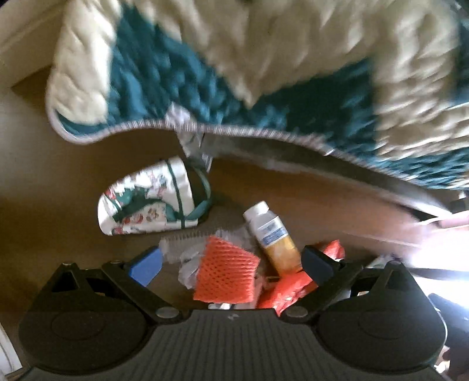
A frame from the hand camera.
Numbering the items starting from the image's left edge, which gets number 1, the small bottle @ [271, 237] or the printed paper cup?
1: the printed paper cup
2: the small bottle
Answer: 1
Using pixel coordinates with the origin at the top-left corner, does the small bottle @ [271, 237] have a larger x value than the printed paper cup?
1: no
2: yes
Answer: 2
